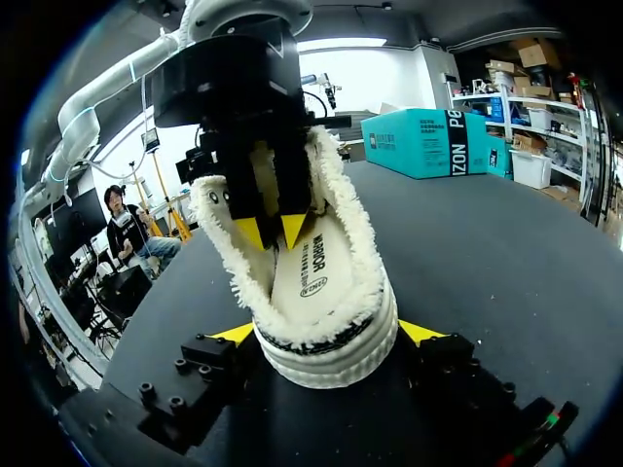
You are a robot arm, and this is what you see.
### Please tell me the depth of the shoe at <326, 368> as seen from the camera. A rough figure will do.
About 3 in from the camera.

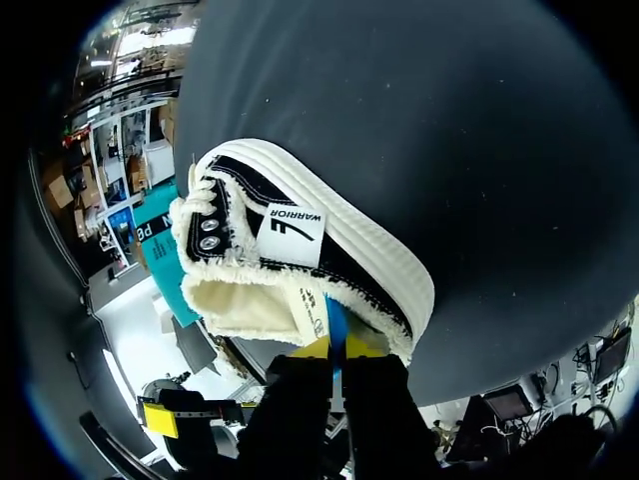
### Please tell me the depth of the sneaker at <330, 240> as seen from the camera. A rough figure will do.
About 4 in from the camera.

